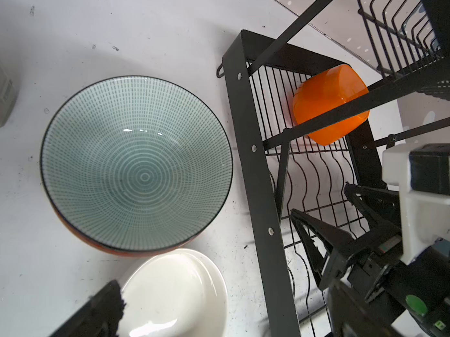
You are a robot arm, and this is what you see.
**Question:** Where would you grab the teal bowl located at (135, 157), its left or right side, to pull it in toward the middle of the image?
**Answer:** right

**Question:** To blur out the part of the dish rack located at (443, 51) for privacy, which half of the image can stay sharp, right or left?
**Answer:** left

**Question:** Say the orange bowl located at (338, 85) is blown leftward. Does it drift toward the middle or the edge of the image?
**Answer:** the middle

